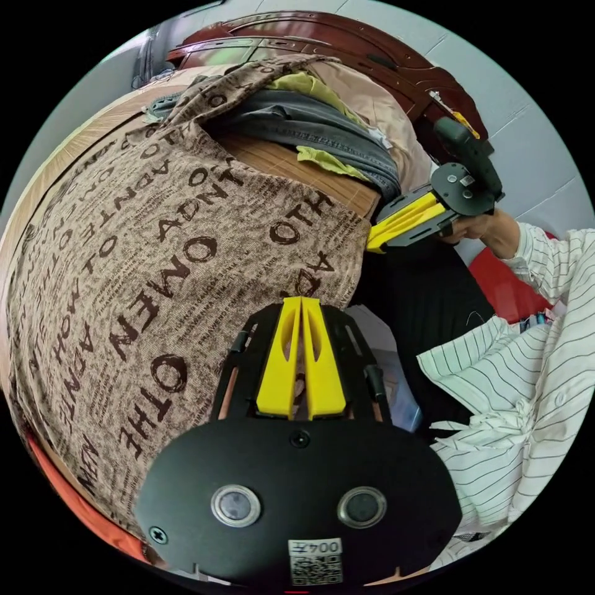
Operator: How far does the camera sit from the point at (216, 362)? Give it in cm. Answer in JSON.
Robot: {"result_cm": 14.4}
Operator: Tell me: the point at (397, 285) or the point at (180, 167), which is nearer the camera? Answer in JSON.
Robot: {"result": "point at (180, 167)"}
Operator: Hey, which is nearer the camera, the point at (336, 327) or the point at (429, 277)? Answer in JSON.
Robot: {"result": "point at (336, 327)"}
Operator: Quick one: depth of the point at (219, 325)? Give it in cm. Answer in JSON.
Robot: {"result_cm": 15.2}
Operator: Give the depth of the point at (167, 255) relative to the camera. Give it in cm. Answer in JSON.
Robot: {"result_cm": 15.4}
